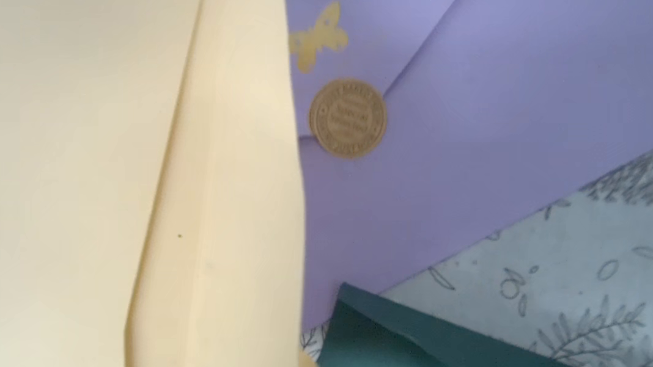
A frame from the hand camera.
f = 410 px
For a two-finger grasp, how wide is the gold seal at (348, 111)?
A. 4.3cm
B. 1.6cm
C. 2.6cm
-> C.
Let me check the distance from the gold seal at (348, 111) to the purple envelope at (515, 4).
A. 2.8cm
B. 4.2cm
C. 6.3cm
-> C.
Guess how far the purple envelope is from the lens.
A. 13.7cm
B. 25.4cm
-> A.
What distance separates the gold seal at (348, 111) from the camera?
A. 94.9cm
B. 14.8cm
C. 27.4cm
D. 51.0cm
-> B.
